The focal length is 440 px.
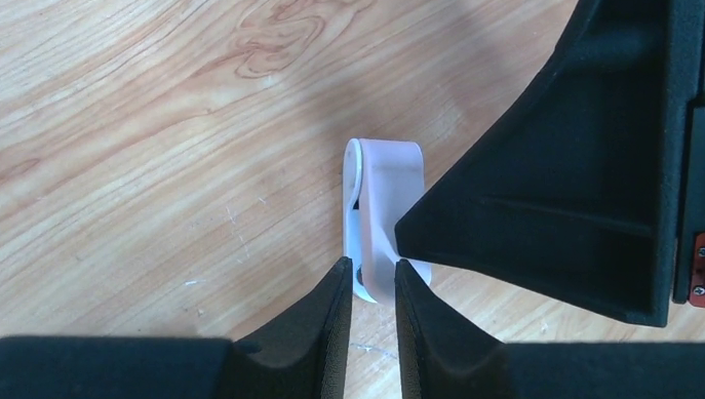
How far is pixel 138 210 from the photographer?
0.172 metres

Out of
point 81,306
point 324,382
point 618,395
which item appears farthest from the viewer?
point 81,306

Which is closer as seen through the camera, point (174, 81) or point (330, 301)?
point (330, 301)

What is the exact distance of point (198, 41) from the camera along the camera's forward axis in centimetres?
18.6

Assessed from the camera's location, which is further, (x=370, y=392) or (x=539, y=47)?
(x=539, y=47)

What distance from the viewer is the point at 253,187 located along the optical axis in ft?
0.600

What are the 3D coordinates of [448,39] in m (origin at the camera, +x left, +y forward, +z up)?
(-0.047, 0.214, 0.077)

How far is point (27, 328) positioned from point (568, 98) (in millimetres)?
187

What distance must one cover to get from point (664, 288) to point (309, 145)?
137 mm

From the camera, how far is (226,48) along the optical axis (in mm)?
188

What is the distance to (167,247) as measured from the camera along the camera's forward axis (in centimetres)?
17.2

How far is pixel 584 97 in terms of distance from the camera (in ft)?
0.333

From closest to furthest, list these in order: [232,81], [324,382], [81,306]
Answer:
[324,382] < [81,306] < [232,81]

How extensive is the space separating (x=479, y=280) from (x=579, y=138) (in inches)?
4.29

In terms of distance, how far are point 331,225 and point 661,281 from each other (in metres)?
0.122

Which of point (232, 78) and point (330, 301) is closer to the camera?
point (330, 301)

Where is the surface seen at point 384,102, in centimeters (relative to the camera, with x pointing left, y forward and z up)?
(-1.5, 20.2, 4.4)

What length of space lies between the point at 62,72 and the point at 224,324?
114 mm

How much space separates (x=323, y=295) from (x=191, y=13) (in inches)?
5.52

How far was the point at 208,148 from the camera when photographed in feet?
0.594

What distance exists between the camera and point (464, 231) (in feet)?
0.439

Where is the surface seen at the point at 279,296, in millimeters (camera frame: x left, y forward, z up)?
(29, 179, -39)

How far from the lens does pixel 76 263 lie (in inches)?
6.47
